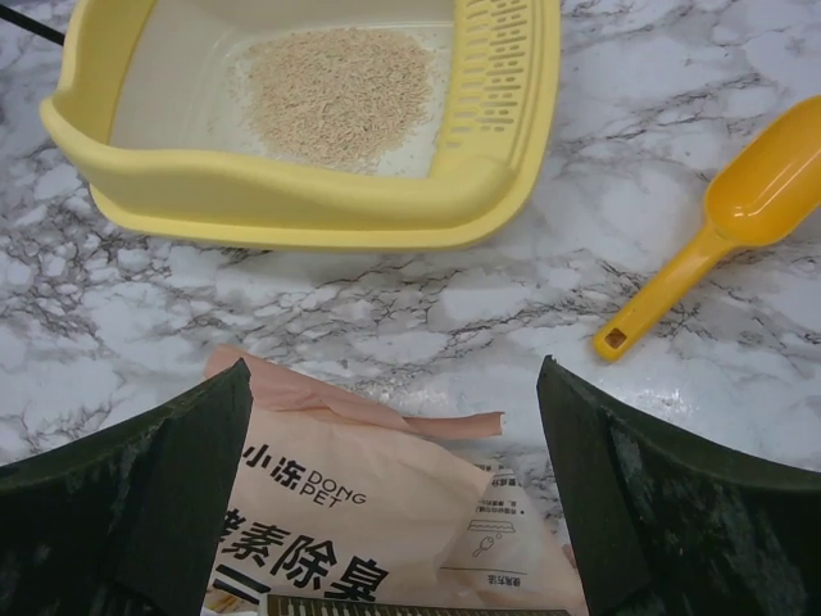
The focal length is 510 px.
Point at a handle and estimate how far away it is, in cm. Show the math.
Location: (708, 247)
Edge pixels: (598, 352), (721, 235)
Apparent size = sqrt((721 - 598)^2 + (352 - 235)^2) = 170 px
Physical size: about 11.1 cm
Depth = focal length * physical size / apparent size = 510 * 11.1 / 170 = 33.3 cm
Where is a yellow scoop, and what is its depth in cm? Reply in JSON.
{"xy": [767, 191], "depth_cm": 32.2}
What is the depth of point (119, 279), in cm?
47.9
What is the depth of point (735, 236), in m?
0.33
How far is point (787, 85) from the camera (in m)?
0.39
